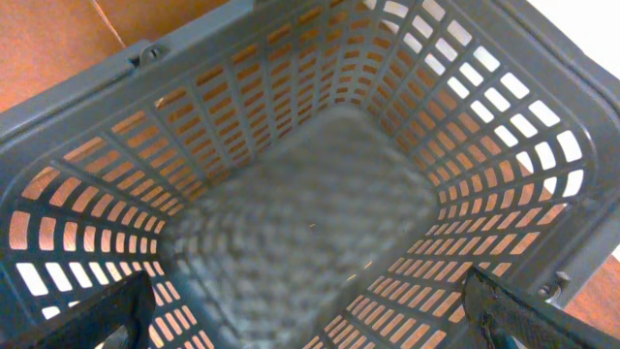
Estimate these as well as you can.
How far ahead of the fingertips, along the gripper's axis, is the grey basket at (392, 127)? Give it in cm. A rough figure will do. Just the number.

37

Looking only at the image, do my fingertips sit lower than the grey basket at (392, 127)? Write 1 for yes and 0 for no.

1

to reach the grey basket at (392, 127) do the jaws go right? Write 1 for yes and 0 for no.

1

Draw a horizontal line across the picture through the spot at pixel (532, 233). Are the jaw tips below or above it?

below

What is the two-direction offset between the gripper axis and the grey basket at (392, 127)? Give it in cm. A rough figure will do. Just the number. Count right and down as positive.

(12, 7)

